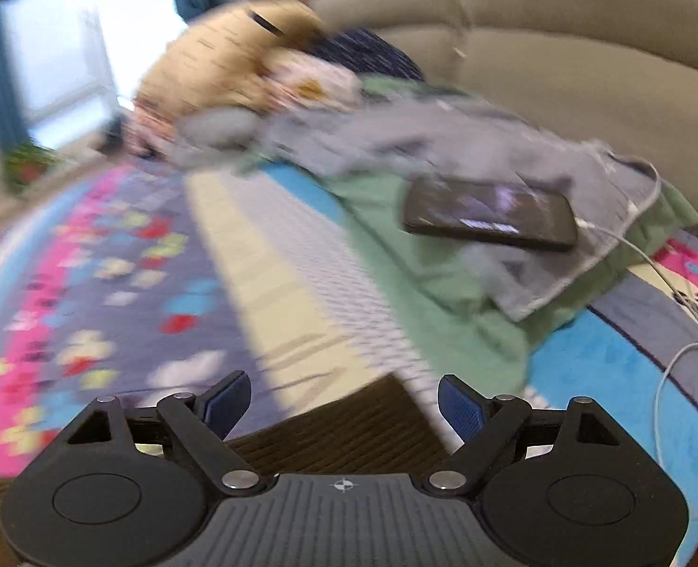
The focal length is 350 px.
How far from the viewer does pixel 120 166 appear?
118.2 cm

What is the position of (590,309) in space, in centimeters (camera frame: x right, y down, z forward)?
(24.0, 2.4, 29.0)

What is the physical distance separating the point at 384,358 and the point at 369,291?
0.09 meters

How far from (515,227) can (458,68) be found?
2.502ft

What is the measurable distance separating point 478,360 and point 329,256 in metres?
0.23

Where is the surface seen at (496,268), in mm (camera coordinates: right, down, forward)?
(118, -13, 265)

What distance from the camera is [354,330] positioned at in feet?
1.04

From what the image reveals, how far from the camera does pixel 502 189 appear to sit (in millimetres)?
298

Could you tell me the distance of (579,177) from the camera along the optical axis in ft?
1.05

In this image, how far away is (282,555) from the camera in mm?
38

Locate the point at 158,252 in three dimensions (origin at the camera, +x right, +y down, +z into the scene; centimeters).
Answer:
(-31.0, -5.2, 51.6)

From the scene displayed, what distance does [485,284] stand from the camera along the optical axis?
0.878 feet

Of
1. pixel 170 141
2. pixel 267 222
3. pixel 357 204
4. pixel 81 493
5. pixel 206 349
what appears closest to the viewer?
pixel 81 493

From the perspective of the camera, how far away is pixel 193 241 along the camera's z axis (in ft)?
1.72

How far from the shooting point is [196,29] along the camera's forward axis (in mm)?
750

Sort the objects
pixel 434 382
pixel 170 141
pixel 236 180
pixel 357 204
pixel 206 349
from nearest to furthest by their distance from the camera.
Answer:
1. pixel 434 382
2. pixel 206 349
3. pixel 357 204
4. pixel 236 180
5. pixel 170 141

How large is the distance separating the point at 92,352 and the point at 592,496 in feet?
1.52

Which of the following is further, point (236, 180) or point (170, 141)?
point (170, 141)

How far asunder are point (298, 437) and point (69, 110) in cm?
288.7

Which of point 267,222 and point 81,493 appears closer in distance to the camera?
point 81,493

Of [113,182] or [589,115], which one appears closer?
[589,115]

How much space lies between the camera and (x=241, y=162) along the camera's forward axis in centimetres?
76.9

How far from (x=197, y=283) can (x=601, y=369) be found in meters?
0.46
